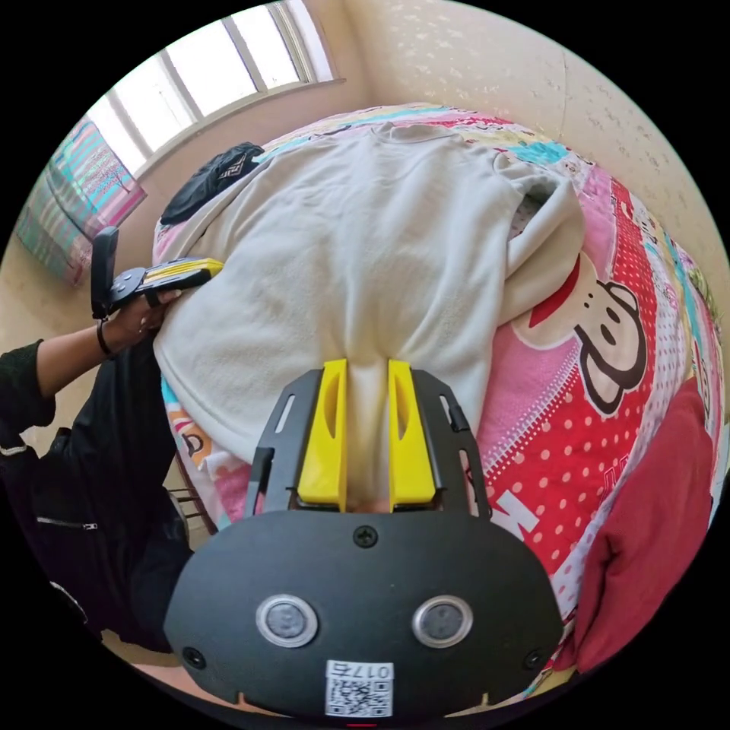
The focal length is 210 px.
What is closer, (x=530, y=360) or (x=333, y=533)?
(x=333, y=533)

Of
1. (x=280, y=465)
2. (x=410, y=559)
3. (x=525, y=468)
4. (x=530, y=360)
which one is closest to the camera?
(x=410, y=559)

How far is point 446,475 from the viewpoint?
64mm

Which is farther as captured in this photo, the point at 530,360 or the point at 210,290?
the point at 210,290

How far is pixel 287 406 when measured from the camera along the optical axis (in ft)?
0.300

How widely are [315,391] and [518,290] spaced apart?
184 mm

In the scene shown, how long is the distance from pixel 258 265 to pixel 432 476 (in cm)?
22.5

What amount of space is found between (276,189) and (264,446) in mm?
379

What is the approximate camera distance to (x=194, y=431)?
142 mm

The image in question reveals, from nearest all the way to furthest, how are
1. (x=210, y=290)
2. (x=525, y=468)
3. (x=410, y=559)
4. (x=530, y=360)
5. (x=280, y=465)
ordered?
(x=410, y=559)
(x=280, y=465)
(x=525, y=468)
(x=530, y=360)
(x=210, y=290)

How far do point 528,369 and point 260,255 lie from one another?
27.1cm

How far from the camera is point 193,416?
14.1 cm

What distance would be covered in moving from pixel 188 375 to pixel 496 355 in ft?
0.876

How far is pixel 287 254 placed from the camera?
17.6 centimetres

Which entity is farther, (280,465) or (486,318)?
(486,318)

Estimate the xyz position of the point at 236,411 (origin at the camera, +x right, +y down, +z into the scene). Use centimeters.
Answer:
(-9.4, 2.8, 13.9)

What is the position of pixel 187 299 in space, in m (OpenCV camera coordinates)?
(-0.223, -0.092, 0.203)

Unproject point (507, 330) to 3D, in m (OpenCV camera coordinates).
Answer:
(0.123, -0.037, 0.156)

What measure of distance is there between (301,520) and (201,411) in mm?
148

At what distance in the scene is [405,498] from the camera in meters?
0.059

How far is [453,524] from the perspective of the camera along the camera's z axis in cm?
4.5

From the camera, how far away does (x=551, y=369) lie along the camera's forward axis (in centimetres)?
13.5

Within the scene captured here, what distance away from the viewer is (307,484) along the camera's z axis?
0.062 meters
